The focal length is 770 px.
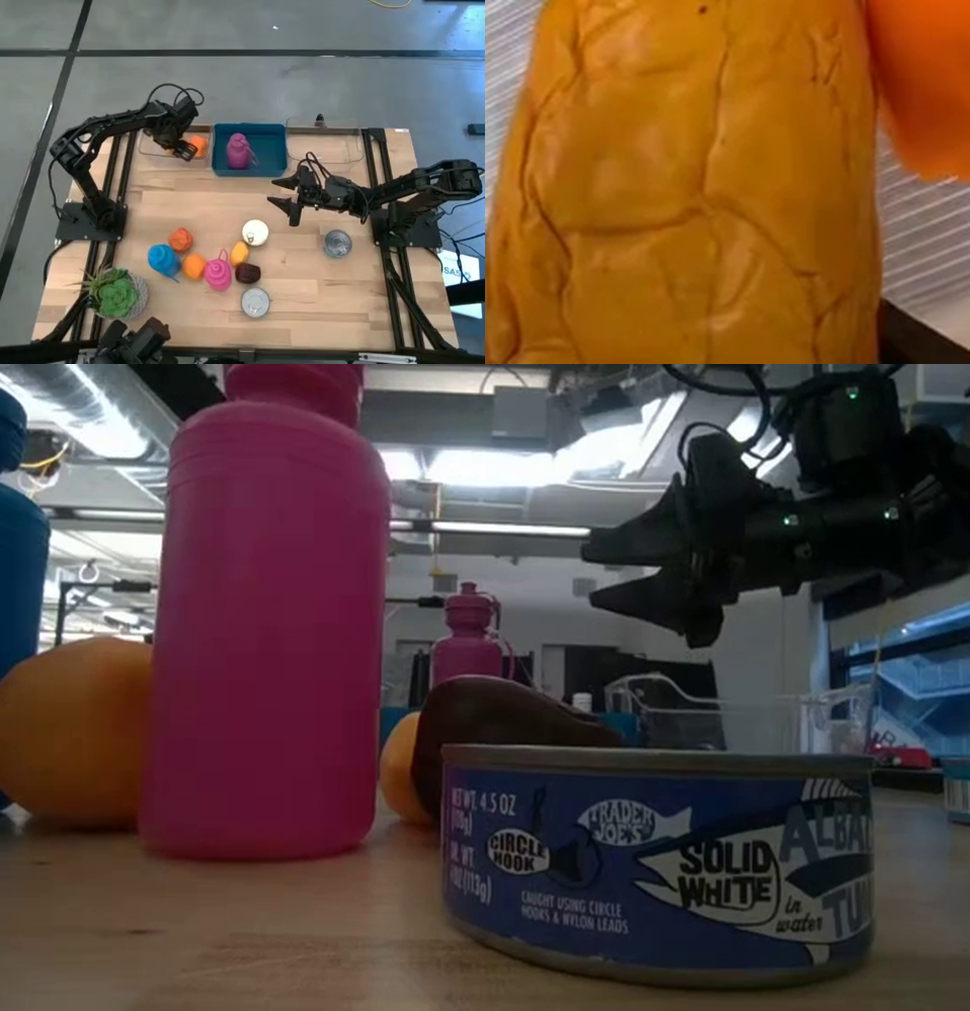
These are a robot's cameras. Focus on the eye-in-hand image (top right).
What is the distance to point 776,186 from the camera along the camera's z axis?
0.079 meters

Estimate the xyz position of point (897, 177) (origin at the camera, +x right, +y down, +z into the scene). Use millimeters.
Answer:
(33, -1, 164)

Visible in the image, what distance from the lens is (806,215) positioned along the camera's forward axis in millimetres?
81

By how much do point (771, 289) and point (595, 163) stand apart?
2.2 cm

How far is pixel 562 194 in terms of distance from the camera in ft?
0.254

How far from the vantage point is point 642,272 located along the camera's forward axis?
0.252 feet

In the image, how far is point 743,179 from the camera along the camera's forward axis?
0.255 feet

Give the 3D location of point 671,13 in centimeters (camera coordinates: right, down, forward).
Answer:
(-0.6, -1.7, 7.8)

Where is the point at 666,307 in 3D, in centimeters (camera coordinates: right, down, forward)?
(-0.6, 1.3, 7.7)

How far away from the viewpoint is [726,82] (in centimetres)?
7.8

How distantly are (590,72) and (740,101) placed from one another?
0.015m

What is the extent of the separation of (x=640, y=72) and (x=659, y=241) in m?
0.017

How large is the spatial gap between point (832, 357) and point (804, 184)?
1.8 centimetres

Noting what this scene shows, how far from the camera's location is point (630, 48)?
0.077 metres

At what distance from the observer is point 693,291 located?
0.077 metres

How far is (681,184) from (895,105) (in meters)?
0.047

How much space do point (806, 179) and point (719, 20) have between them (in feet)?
0.060

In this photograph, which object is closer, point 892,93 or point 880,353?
point 880,353

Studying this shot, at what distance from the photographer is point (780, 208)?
79 mm
